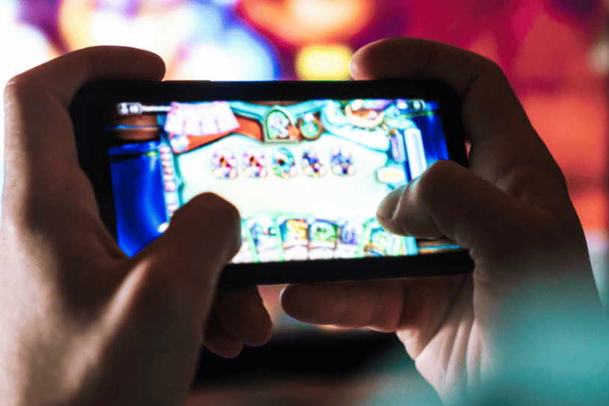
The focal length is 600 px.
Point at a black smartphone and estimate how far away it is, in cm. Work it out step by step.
Location: (274, 169)
Edge pixels: (77, 148), (465, 163)
Size in the image = sqrt((465 - 77)^2 + (163 - 148)^2) = 388 px
Actual size: about 14.0 cm
Distance = focal length * actual size / size in the image = 600 * 14.0 / 388 = 21.6 cm
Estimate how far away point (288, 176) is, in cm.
22.2
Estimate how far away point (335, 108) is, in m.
0.23
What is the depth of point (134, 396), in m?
0.14
